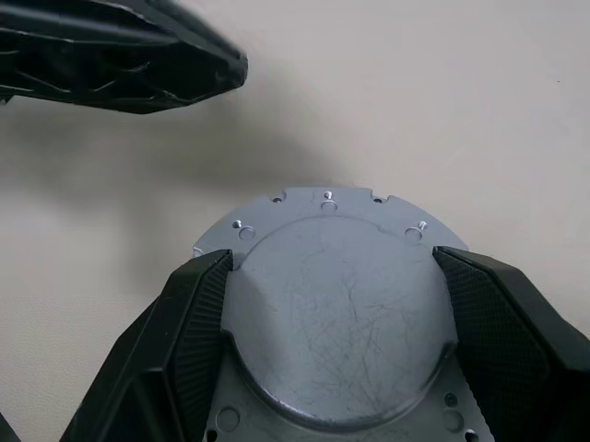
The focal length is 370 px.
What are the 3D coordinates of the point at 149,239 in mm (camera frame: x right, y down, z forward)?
(-55, 7, 144)

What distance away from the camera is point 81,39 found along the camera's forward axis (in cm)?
7.7

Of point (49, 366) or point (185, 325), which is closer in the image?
point (185, 325)

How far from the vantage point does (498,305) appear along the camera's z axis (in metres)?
0.069

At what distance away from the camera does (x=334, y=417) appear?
0.075 m

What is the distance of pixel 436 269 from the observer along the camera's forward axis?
9.5cm

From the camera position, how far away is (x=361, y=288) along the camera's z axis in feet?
0.299

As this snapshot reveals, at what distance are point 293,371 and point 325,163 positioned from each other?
0.343 ft

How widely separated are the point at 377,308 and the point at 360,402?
0.022 meters

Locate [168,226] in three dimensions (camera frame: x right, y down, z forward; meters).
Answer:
(-0.049, 0.002, 0.147)

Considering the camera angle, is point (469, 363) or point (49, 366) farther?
point (49, 366)

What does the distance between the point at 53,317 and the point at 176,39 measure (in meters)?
0.104

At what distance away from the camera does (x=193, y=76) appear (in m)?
0.092

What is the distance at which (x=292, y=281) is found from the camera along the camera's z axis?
0.303ft

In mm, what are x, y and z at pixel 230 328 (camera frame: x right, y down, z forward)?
(-14, 25, 85)

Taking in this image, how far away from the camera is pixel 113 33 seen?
0.079 meters

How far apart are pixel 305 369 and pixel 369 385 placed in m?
0.014

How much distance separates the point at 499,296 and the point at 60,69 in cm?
10.5

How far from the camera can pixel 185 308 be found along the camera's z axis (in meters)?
0.067

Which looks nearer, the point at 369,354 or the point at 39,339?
the point at 369,354

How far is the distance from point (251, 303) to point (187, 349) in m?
0.027
